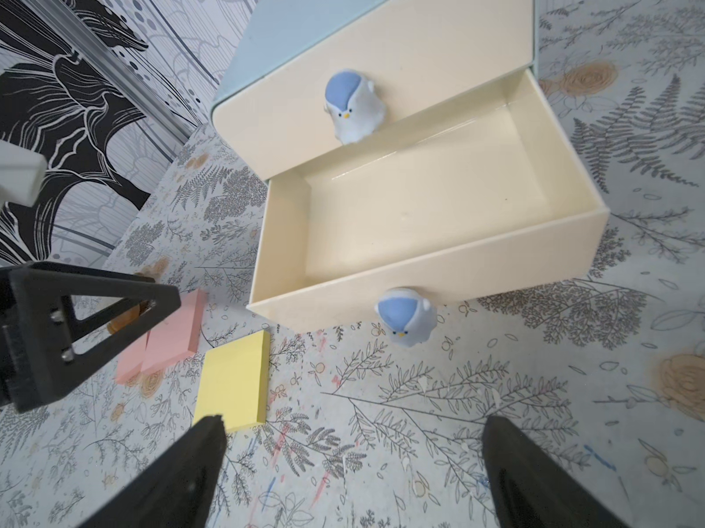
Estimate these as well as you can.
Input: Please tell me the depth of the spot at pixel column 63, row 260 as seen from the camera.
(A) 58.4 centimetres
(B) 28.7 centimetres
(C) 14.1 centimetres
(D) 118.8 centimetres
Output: A
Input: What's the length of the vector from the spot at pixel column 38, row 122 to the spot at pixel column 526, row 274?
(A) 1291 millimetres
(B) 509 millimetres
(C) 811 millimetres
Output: C
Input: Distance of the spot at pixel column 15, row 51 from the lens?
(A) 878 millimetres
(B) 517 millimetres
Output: B
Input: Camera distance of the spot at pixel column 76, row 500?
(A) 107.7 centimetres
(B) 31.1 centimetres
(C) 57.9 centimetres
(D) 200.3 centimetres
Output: B
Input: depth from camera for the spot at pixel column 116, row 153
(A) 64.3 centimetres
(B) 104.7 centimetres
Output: A
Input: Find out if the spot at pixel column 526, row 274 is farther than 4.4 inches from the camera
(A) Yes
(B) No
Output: A
